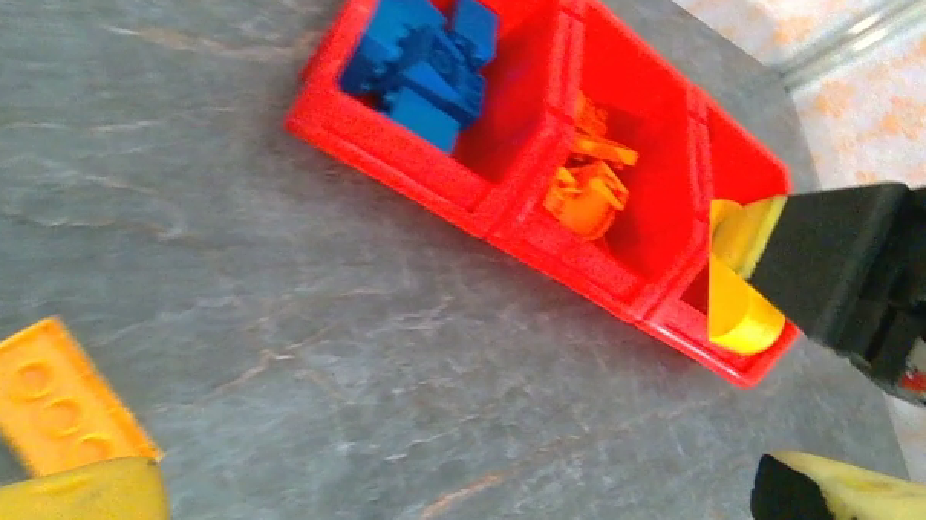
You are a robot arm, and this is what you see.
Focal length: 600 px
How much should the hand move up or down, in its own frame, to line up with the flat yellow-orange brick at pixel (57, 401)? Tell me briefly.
You'd move 5.9cm down.
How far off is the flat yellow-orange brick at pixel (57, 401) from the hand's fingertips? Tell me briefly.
I'd put it at 17.4cm.
